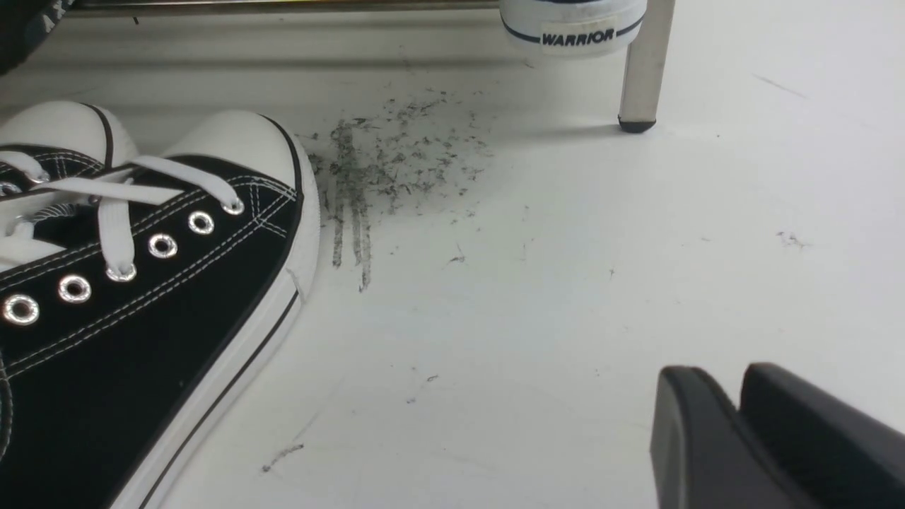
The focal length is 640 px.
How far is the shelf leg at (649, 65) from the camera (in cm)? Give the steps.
Actual span: about 2.1 cm
Endpoints: (625, 62), (664, 68)
Span in the image = sqrt((664 - 625)^2 + (68 - 62)^2) = 39 px
Distance from the camera = focal length * actual span / span in the image = 640 * 2.1 / 39 = 34.5 cm
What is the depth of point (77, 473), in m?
0.193
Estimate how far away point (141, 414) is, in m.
0.212
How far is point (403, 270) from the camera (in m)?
0.308
